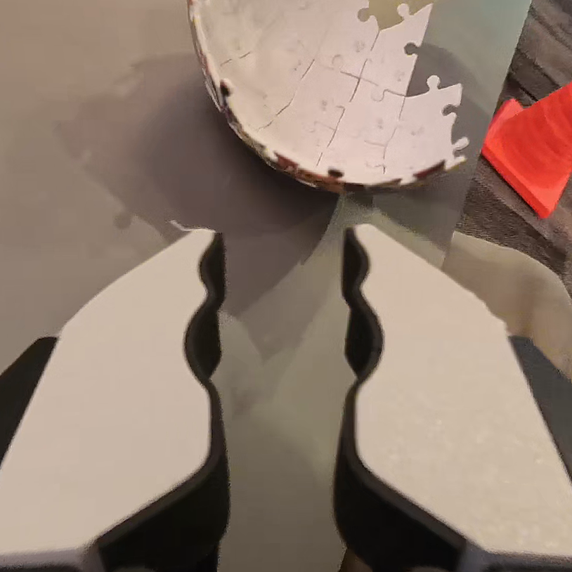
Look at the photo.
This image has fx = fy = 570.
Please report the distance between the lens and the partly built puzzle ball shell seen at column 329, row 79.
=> I'd estimate 9.6 inches.
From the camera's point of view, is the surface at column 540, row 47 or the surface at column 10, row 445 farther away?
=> The surface at column 540, row 47 is farther.
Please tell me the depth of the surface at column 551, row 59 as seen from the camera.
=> Estimated at 78.4 inches.
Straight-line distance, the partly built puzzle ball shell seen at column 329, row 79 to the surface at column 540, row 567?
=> 8.6 inches
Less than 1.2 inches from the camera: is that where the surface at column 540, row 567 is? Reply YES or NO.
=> NO
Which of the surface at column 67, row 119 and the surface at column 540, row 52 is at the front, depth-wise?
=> Should be the surface at column 67, row 119.
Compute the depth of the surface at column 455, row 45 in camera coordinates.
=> It's about 13.8 inches away.
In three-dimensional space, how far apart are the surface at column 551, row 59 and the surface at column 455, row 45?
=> It comes to 77.0 inches.
